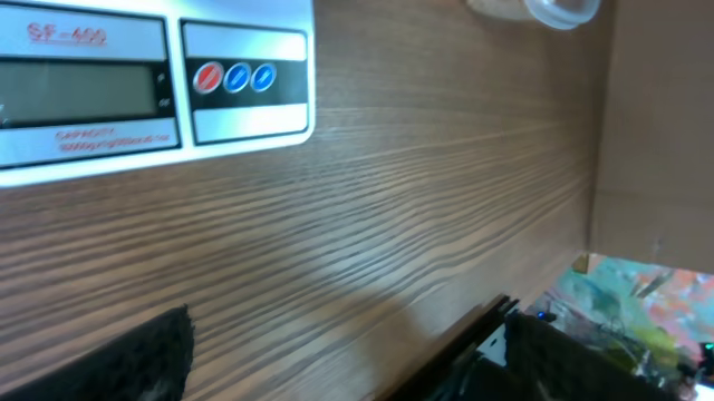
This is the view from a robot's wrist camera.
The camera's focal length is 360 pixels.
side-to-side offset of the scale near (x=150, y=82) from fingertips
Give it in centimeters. Left: 8.7 cm
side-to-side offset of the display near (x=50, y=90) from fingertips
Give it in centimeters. Left: 11.2 cm
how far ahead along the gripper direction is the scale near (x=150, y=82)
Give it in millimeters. 87 mm
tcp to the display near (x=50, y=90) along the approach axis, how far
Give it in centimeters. 6.4 cm
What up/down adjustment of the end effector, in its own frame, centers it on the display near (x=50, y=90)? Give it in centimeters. Up: 5.1 cm
